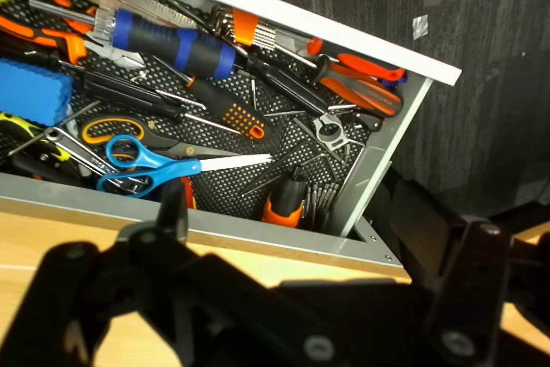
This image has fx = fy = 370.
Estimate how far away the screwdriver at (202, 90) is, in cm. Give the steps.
True span ≈ 15.5 cm
Opposite edges: (163, 65), (270, 135)
Apparent span = √((270 − 163)² + (135 − 65)²) = 128 px
Depth = focal length × true span / apparent span = 370 × 15.5 / 128 = 44.8 cm
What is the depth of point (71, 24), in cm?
38.7
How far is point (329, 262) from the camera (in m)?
0.463
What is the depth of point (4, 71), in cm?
38.1
